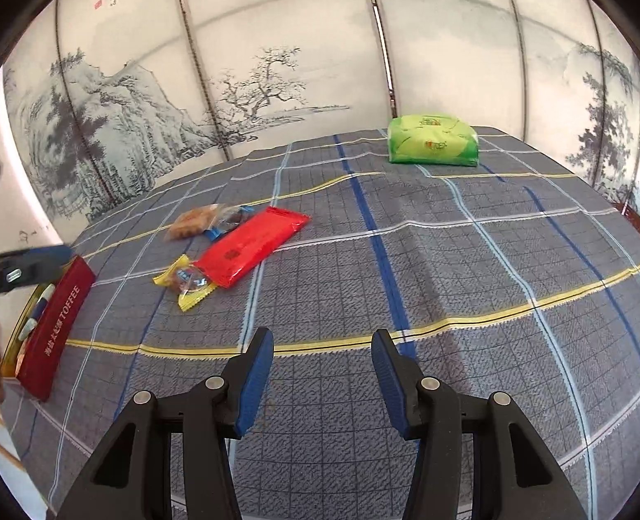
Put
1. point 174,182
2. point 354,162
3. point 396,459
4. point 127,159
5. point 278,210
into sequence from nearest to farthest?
point 396,459, point 278,210, point 354,162, point 174,182, point 127,159

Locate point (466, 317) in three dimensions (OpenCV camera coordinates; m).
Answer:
(0.093, 0.036, 0.139)

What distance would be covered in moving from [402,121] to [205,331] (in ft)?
1.193

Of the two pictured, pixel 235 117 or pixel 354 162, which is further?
pixel 235 117

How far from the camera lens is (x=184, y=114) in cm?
57.5

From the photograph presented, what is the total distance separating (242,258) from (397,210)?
0.156m

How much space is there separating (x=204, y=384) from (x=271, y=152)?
52.4 cm

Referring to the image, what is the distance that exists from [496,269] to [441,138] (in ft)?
0.737

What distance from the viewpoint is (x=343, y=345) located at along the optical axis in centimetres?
14.7

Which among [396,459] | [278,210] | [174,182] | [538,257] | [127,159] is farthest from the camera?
[127,159]

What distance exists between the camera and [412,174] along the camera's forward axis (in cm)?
30.3

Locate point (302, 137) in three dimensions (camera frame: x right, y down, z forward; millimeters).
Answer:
(-49, -339, 645)

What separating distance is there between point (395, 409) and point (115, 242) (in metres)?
0.526

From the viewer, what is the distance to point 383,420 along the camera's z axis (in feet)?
0.354

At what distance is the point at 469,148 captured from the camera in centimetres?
28.6

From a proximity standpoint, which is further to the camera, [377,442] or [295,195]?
[295,195]

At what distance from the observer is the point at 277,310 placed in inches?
7.09

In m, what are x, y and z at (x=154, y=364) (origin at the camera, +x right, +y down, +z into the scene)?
(-0.132, 0.081, 0.158)

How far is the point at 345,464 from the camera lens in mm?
93

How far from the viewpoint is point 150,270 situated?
26.3 cm

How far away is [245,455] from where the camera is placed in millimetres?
103

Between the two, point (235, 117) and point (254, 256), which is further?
point (235, 117)

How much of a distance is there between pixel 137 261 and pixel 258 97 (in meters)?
0.532
